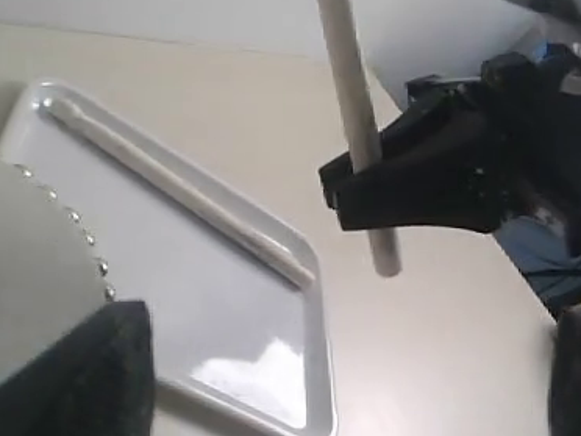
The depth of the spot at pixel column 409, row 197 is 12.2 in.
The scene depth at the spot at pixel column 181, row 71 is 27.1 in.
For the spot at pixel column 388, row 44 versus the spot at pixel column 264, row 214, closer to the camera is the spot at pixel column 264, row 214.
The distance from the camera to the spot at pixel column 78, row 80 is 22.6 in.
Relative to the camera, the spot at pixel column 100, row 28 sits at a depth of 24.6 in.
